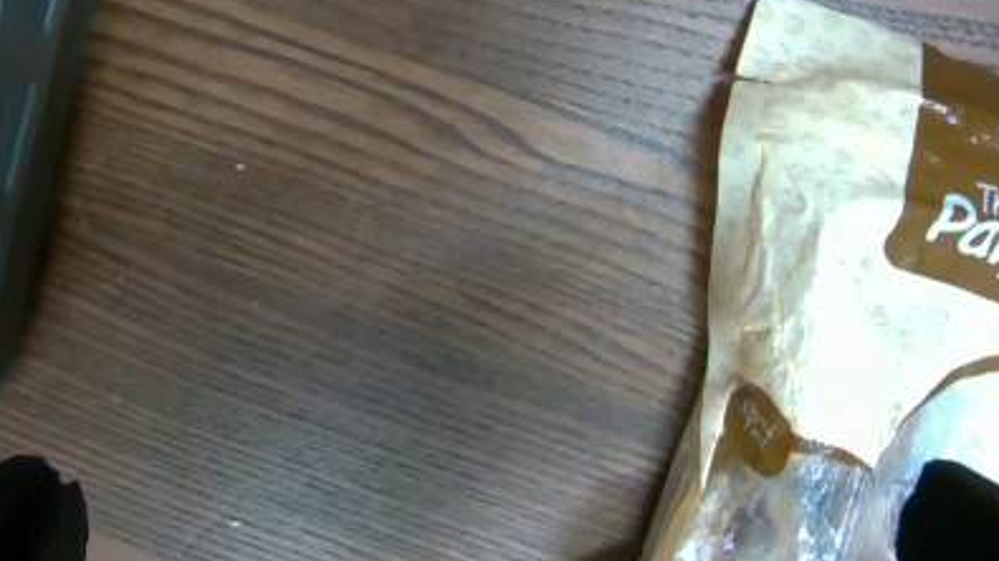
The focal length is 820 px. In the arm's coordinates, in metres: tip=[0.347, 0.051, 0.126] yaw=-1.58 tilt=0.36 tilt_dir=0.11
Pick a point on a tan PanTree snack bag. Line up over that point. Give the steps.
Tan PanTree snack bag: at (992, 236)
Where the gripper would land: (479, 289)
Offset right in the picture ≈ 0.121 m
Offset up in the picture ≈ 0.021 m
Picture right, in the arm's axes = (cos(yaw), sin(yaw)) = (cos(-1.58), sin(-1.58)) = (-0.009, -1.000)
Picture up, in the arm's axes = (-sin(yaw), cos(yaw)) = (1.000, -0.009)
Move = offset right * picture right + offset up * picture up = 0.121 * (-0.009, -1.000) + 0.021 * (1.000, -0.009) = (0.020, -0.121) m
New position = tip + move = (0.347, 0.051) + (0.020, -0.121) = (0.367, -0.070) m
Length of the move = sqrt(0.020^2 + (-0.121)^2) = 0.123 m
Lined up before moving (within 0.02 m)? 0.123 >= 0.02, so no
